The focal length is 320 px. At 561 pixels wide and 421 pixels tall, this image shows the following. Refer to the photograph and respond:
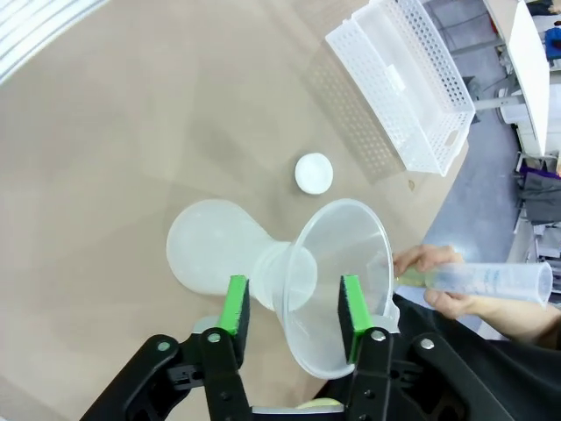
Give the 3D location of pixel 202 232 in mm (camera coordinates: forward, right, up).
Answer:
(342, -89, -17)

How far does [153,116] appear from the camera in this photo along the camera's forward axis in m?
0.31

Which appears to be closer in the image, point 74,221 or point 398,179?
point 74,221

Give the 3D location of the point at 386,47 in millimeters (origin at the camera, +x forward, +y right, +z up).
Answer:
(487, 182, 299)

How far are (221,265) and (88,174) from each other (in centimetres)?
17.6

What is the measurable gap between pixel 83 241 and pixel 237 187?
181mm

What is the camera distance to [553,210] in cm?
229.5

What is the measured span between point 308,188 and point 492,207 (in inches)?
111.13

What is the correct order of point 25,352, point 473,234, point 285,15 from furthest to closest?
point 473,234 → point 285,15 → point 25,352

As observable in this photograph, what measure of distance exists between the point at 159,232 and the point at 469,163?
2.53m

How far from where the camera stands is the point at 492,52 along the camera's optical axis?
2.64 metres

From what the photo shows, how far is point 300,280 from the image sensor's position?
206 mm

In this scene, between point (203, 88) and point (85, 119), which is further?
point (203, 88)

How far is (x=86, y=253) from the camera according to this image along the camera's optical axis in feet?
0.91

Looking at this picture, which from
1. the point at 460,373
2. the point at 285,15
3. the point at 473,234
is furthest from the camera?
the point at 473,234

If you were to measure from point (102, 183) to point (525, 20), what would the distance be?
7.072ft

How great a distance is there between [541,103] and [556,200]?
5.674 feet

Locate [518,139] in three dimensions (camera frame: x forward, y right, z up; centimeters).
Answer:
(292.3, 275.1, 91.4)

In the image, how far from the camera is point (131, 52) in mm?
285

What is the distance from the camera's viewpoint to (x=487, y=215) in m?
2.45

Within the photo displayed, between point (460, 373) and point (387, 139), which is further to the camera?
point (387, 139)

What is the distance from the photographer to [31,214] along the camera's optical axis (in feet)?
0.80

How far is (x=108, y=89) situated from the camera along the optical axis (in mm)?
277
